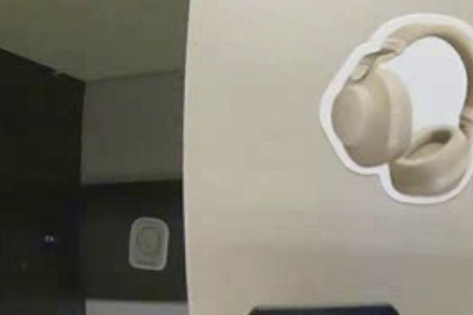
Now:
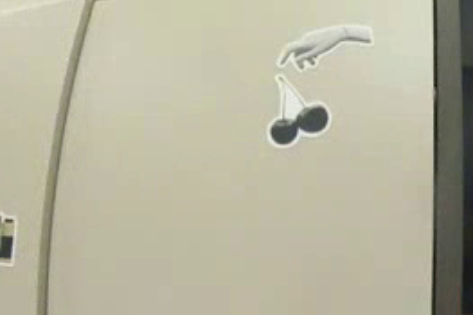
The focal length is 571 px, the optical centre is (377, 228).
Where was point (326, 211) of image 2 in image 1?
out of view
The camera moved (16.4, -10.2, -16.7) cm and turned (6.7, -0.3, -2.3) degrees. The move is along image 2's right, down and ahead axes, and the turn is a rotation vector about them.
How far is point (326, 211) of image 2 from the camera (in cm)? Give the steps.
Match in image 1: out of view, so can't triangulate
Depth by eye ≈ 32.3 cm
